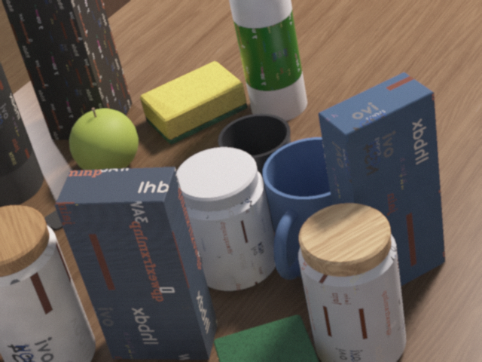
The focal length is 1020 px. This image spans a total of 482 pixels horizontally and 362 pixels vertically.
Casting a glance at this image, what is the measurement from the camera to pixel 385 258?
28.83 inches

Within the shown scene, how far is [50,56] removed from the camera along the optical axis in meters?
1.043

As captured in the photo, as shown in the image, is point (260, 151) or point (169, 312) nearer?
point (169, 312)

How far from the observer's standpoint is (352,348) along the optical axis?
76.4 cm

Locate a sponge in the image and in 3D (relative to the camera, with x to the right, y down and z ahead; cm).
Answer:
(193, 102), at (-4.9, -8.2, 106.7)

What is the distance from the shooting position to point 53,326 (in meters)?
0.796

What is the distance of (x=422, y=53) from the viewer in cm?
112.4

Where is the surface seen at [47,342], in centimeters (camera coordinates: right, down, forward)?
(-15.2, 12.6, 80.0)

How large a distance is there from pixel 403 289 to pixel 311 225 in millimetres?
146

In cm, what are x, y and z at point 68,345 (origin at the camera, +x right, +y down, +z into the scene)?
(-13.7, 13.1, 81.5)

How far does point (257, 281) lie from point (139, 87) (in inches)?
14.71

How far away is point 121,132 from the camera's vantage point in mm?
1015

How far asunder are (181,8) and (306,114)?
0.307 meters

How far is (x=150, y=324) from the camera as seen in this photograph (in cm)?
81.3

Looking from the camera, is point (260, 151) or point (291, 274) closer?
point (291, 274)

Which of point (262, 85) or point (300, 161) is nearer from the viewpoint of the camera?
point (300, 161)

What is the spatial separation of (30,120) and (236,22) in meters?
0.288

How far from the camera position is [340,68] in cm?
112.9
